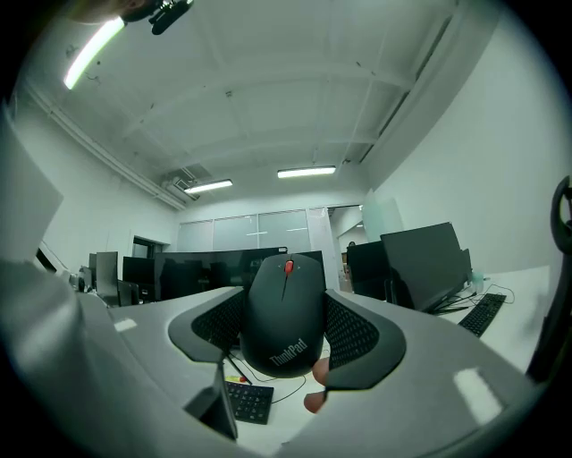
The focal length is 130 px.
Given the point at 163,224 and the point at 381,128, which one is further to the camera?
the point at 163,224

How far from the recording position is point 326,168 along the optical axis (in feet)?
8.080

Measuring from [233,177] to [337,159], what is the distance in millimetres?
2871

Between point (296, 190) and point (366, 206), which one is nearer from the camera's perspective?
point (366, 206)

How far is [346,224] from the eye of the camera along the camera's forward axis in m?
3.121

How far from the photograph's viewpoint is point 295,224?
3047 mm

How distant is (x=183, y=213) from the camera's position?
3.311 metres

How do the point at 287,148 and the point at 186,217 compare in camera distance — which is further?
the point at 186,217

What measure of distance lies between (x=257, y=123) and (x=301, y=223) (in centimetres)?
224.4

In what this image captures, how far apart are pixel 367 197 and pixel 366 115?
1.680 m

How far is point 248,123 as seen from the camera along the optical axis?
2.124m

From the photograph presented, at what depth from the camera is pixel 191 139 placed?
2.155 meters

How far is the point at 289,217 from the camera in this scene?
3105 millimetres

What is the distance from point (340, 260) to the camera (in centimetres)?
289.0

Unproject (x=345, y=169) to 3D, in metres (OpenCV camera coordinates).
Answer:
(1.604, -1.522, 3.397)

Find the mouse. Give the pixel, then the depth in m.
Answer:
(284,313), 0.084 m

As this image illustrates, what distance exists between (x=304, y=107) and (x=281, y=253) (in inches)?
103.03

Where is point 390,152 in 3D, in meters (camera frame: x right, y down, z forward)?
(2.087, -1.465, 2.146)
